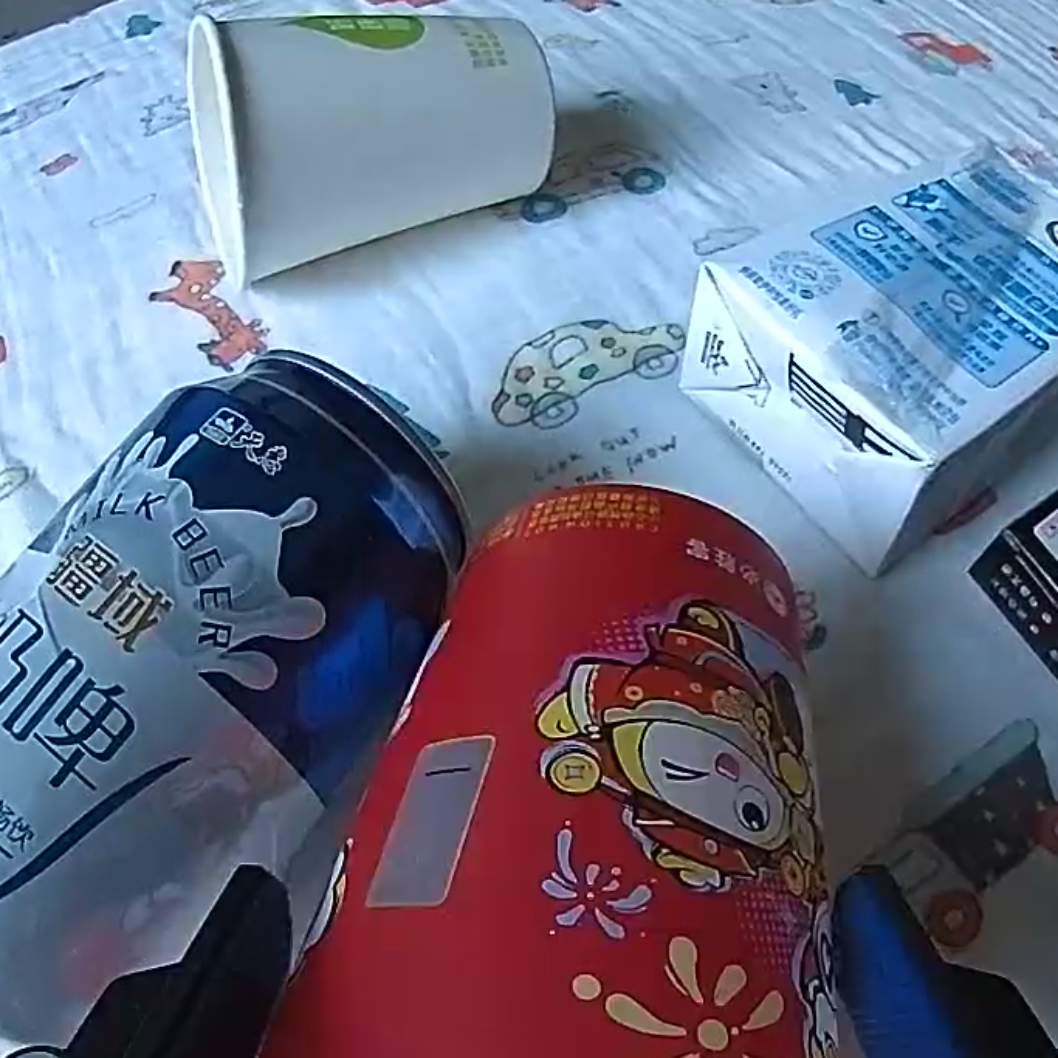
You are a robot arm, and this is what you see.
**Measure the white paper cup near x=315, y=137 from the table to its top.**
0.070 m

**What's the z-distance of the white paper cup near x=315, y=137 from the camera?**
0.188 m

